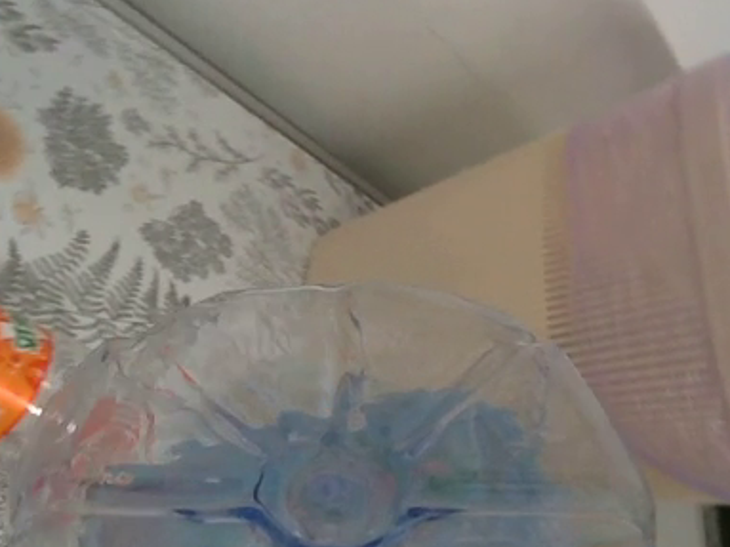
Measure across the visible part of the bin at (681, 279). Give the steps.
Actual span ≈ 22.6 cm
Edges: (516, 148), (671, 492)
Span in pixels = √((671 − 516)² + (492 − 148)²) = 377 px
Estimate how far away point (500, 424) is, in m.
0.075
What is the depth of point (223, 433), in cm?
7.3
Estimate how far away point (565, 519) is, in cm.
7.1
